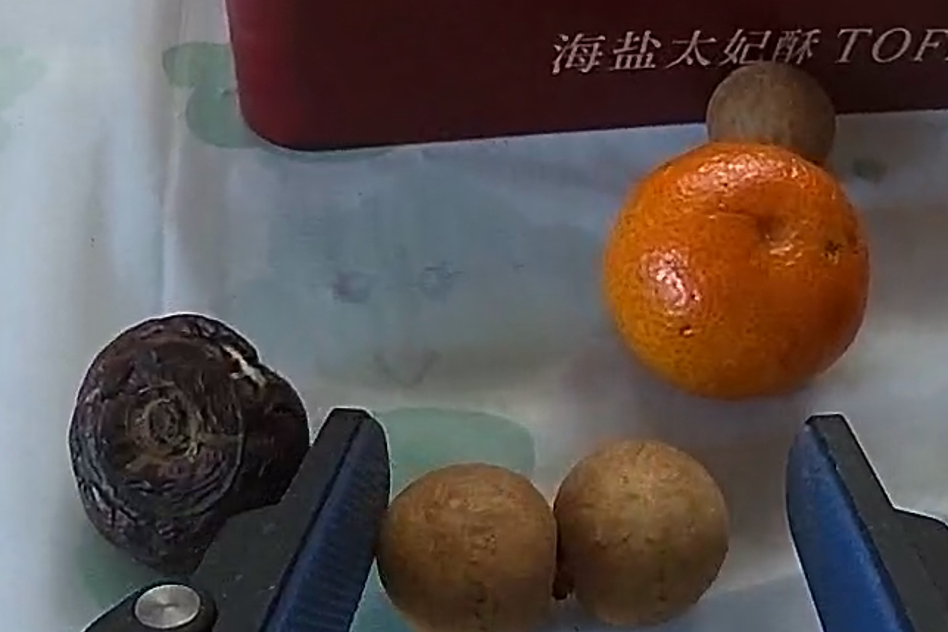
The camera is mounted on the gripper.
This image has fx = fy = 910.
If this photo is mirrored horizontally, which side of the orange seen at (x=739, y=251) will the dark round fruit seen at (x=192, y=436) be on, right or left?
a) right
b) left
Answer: a)
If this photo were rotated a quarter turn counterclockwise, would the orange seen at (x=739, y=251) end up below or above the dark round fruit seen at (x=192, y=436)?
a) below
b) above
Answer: b)
